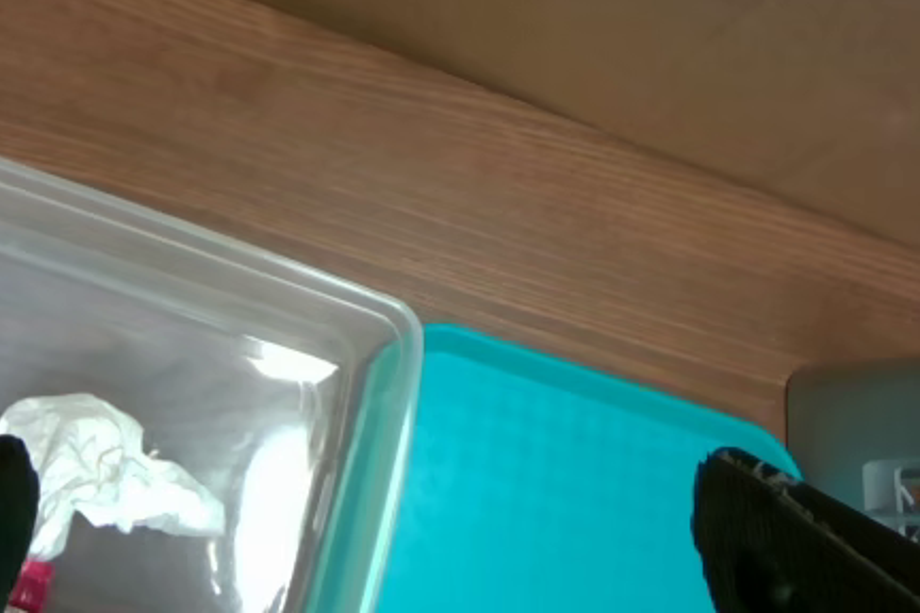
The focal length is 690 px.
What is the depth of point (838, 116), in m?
0.461
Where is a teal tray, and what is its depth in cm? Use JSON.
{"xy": [559, 454], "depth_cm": 42.6}
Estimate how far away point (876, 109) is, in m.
0.447
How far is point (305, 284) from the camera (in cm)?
32.4
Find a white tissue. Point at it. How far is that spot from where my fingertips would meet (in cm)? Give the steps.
Where the fingertips would meet: at (361, 476), depth ≈ 9.5 cm
White tissue: at (103, 482), depth ≈ 31.3 cm
Ahead = object depth - fingertip depth = 31.3 - 9.5 = 21.8 cm
Right of the fingertips ≈ -12.0 cm
Down from the fingertips ≈ 8.0 cm
Distance = sqrt(ahead^2 + right^2 + down^2) = sqrt(21.8^2 + (-12.0)^2 + 8.0^2) = 26.1 cm
